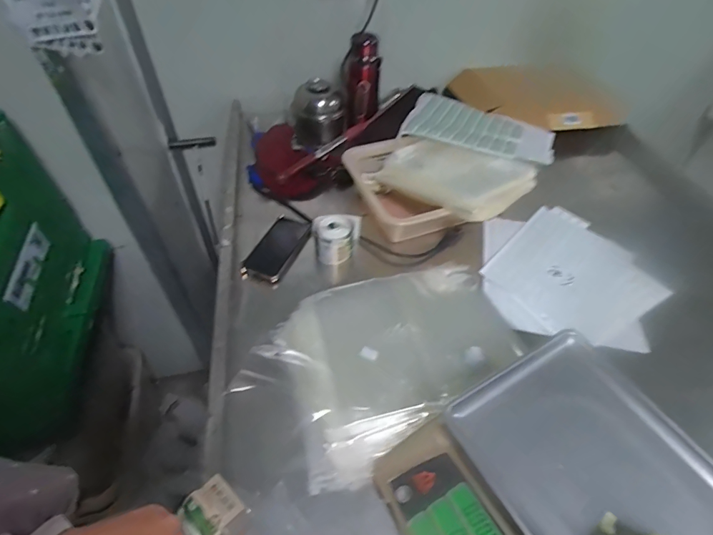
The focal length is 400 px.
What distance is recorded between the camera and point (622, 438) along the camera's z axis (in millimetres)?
446

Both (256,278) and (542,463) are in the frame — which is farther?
(256,278)

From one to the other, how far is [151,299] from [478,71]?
3.961 feet

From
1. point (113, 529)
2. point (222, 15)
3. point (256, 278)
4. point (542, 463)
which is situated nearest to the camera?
point (113, 529)

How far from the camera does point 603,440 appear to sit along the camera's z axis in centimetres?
45.3

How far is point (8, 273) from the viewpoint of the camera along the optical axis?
597 mm

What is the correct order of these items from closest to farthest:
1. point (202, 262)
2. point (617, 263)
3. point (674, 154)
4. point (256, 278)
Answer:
point (256, 278) → point (617, 263) → point (202, 262) → point (674, 154)

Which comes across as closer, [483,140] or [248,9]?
[483,140]

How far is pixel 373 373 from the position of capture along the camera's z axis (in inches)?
25.07

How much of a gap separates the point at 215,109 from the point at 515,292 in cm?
95.3

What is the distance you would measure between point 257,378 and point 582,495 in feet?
1.463

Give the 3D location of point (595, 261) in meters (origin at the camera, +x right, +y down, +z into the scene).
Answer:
(0.498, -0.013, 0.832)

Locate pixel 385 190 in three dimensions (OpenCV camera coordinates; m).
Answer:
(0.066, -0.177, 0.917)

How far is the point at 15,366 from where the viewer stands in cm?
58.4

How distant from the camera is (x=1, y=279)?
1.909 ft

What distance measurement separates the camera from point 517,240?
0.851 m

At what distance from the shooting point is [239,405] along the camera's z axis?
22.92 inches

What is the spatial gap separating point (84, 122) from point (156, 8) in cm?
32.5

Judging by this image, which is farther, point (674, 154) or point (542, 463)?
point (674, 154)

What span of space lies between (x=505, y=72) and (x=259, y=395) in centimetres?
116.2

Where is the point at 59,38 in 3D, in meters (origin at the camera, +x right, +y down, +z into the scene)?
(-0.452, -0.348, 0.608)

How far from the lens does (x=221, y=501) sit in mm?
485

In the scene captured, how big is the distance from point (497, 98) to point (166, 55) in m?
0.947
